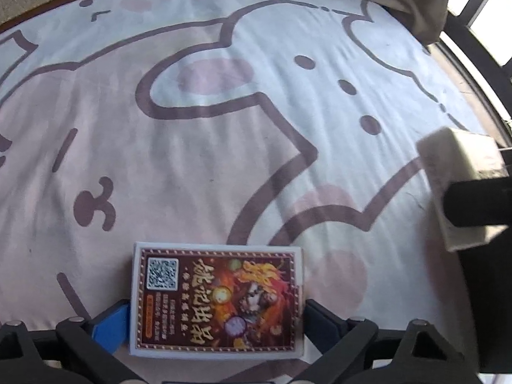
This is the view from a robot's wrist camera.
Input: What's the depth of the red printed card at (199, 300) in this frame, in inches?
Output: 5.0 inches
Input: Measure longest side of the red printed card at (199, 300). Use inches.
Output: 3.2 inches
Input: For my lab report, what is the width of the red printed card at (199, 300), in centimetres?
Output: 5.3 centimetres
